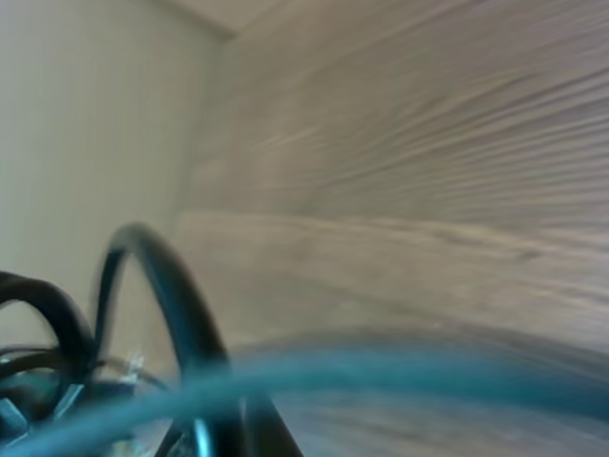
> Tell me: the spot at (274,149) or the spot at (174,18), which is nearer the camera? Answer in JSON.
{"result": "spot at (274,149)"}
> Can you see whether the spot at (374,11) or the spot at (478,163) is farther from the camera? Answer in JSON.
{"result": "spot at (374,11)"}
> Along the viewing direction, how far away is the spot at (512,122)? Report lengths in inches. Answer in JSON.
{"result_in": 15.3}
